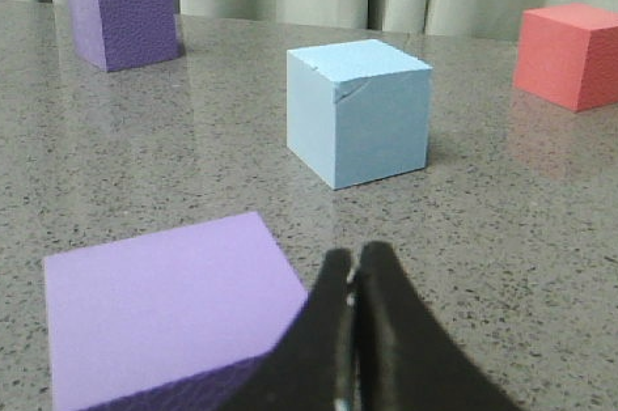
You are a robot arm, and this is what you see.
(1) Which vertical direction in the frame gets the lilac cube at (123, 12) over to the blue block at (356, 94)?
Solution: Down.
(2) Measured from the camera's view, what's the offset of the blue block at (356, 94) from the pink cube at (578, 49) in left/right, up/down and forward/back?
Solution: 15 cm to the left / 4 cm down / 12 cm back.
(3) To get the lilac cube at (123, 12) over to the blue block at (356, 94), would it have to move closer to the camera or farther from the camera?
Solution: Closer.
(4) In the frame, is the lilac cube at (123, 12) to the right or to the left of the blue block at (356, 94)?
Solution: Left.
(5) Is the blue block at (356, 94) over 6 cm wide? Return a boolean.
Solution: True
